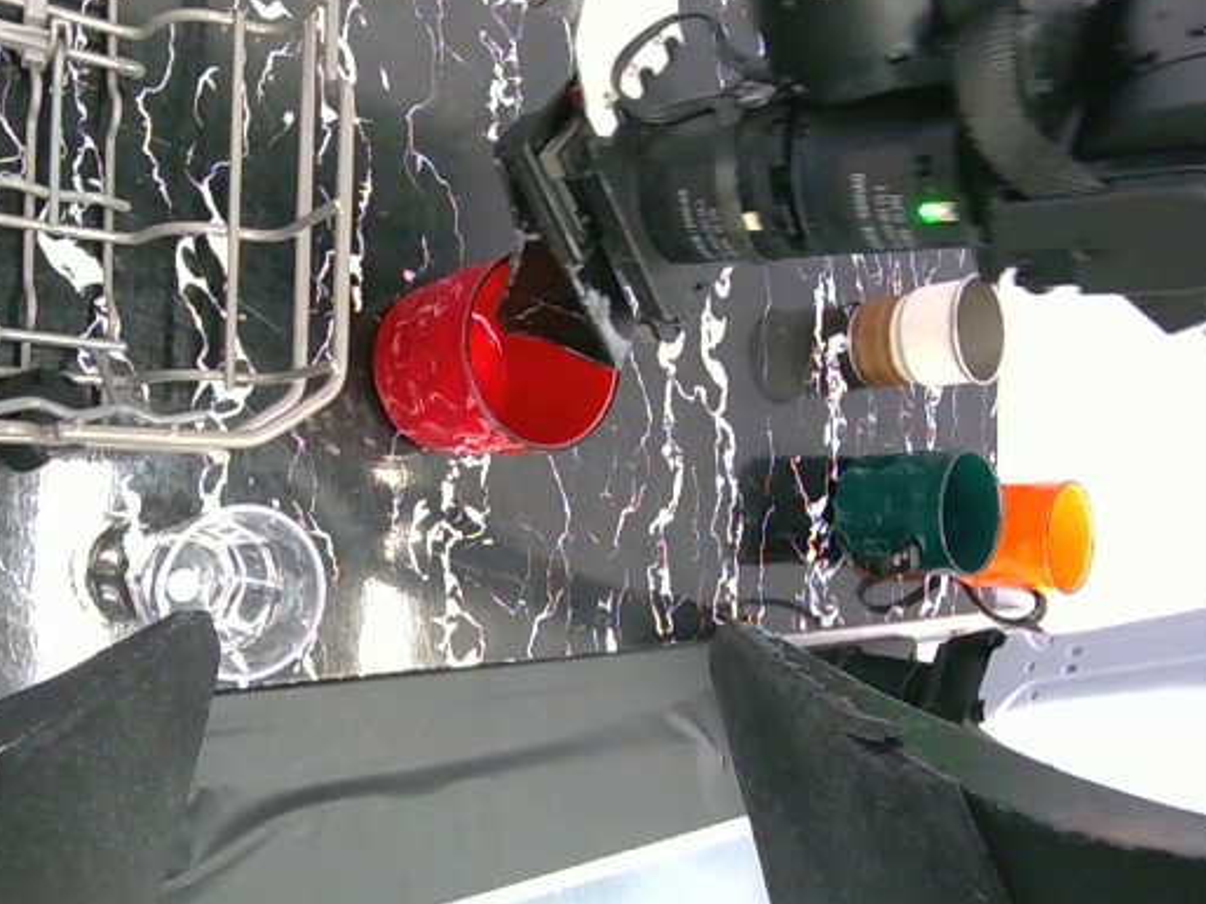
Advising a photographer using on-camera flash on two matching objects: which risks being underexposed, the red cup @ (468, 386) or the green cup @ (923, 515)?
The green cup.

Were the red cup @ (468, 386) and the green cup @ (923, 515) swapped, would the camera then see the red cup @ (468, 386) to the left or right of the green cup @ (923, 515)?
Right.

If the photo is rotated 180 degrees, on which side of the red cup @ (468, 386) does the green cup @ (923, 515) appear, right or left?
Left.

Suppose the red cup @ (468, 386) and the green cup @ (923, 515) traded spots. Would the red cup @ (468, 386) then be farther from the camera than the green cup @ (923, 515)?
Yes.

